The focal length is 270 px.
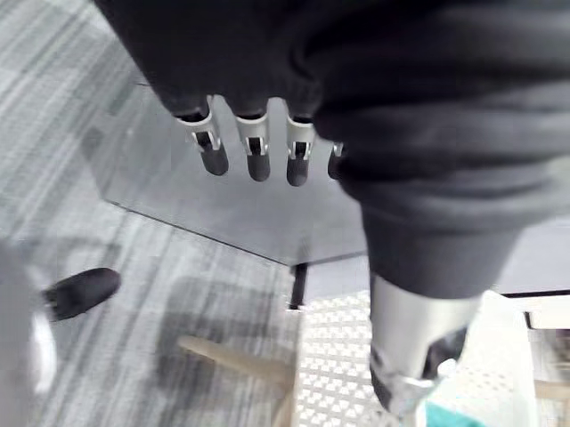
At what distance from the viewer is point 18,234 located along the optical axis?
456 millimetres

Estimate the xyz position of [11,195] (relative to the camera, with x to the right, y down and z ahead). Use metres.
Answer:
(-0.489, -0.048, 0.462)

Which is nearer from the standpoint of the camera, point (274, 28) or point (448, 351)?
point (274, 28)

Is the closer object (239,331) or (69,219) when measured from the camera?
(69,219)

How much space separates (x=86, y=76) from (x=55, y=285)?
17.61 inches

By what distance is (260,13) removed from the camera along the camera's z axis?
0.045m

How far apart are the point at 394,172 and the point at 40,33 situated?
0.829 m

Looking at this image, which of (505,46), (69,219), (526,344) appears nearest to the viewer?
(505,46)

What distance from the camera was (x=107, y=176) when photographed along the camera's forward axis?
1.840ft

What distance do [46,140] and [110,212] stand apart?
0.172 m

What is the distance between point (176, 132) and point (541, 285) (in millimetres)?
554

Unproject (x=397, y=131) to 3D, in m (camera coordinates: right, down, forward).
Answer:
(0.017, -0.015, 0.044)

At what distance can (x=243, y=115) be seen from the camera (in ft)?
0.317

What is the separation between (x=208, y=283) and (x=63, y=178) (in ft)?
1.166

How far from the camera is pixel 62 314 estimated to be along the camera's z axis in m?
0.429

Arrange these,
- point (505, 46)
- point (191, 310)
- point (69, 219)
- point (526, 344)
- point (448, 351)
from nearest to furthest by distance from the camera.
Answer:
point (505, 46)
point (448, 351)
point (526, 344)
point (69, 219)
point (191, 310)

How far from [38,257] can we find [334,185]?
52.2cm

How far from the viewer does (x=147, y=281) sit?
56.0cm

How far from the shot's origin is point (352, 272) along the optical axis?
66.5 cm

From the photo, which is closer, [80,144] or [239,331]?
[80,144]

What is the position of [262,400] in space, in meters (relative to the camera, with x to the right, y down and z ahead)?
(-0.071, 0.430, 0.647)

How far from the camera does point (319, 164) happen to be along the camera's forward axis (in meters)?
0.340

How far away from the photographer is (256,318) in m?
0.691
